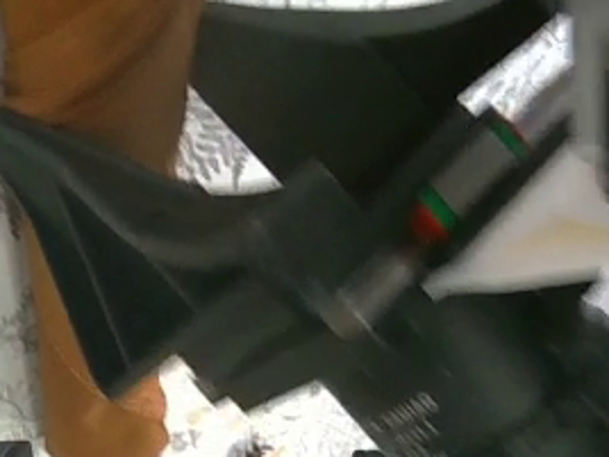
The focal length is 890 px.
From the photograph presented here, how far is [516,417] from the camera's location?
0.607 ft

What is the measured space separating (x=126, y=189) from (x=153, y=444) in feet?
0.564

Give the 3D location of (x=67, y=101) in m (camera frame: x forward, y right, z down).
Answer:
(0.210, -0.056, -0.030)

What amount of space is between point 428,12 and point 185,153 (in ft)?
0.413

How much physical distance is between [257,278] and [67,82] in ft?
0.263

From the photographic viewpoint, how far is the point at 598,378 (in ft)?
0.630

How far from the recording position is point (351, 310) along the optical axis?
150mm

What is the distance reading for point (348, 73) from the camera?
0.224 meters

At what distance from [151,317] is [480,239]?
0.266ft

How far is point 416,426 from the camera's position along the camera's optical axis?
19.0cm

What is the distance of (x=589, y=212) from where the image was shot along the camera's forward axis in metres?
0.146

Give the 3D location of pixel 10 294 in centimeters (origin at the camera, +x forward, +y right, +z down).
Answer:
(28.4, -9.7, 2.1)

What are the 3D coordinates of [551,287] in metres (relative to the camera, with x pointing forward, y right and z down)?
(0.191, 0.050, 0.013)

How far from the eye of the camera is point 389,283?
0.155 m

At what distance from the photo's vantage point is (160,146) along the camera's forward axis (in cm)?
23.3

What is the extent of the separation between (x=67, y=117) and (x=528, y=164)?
0.108m

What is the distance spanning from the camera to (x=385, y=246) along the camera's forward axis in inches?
6.08
